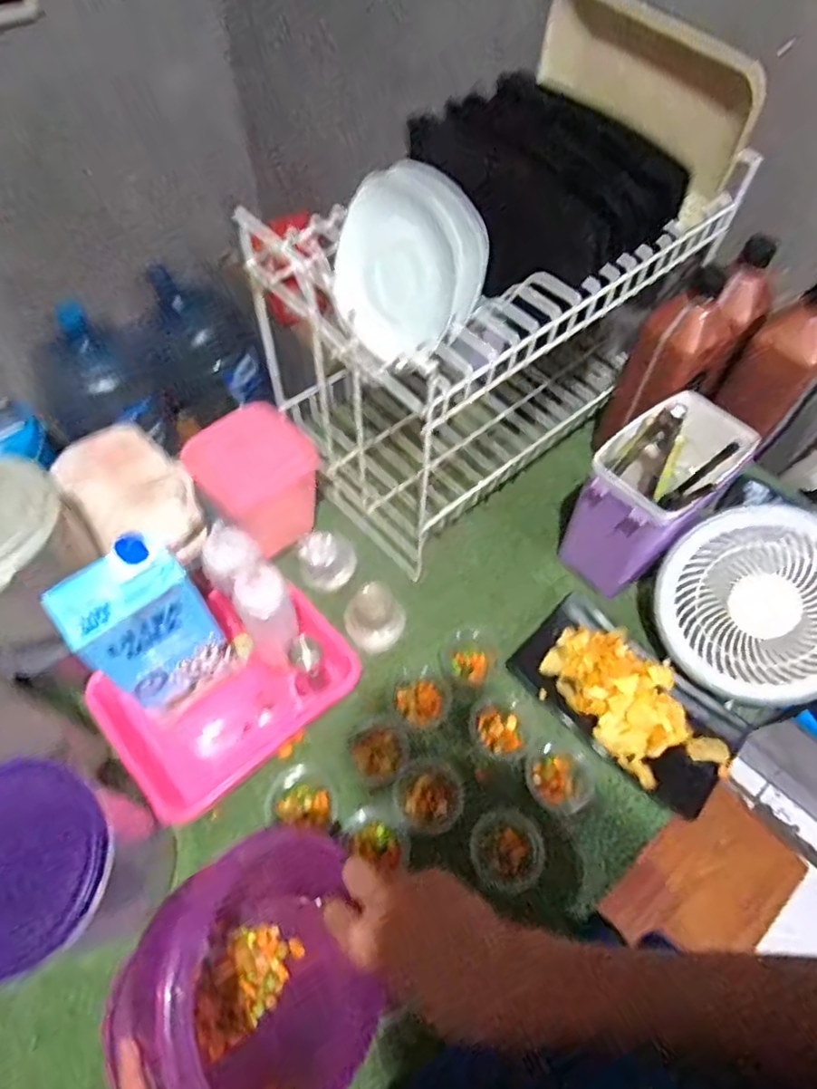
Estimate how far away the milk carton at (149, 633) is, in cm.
54.2
